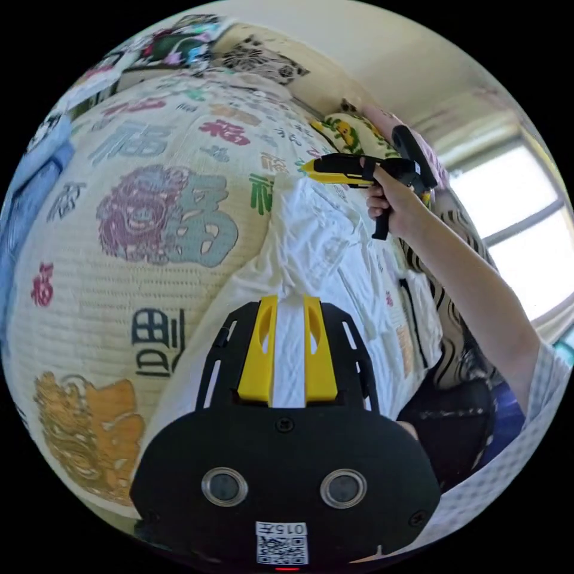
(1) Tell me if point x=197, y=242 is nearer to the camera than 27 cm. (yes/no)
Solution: Yes.
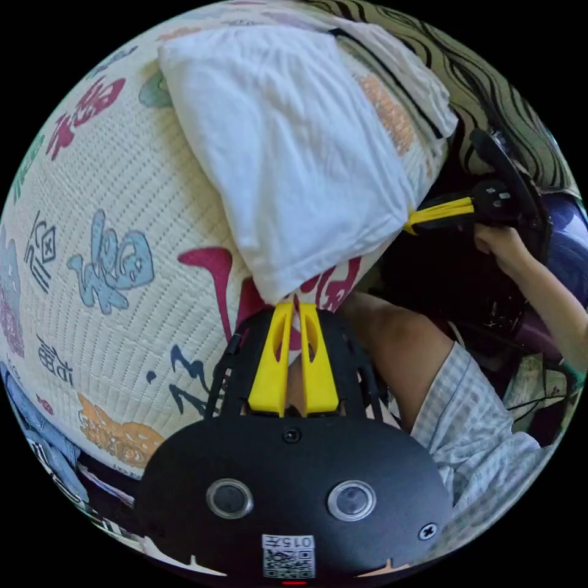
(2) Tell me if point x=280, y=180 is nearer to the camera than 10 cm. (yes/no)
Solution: Yes.
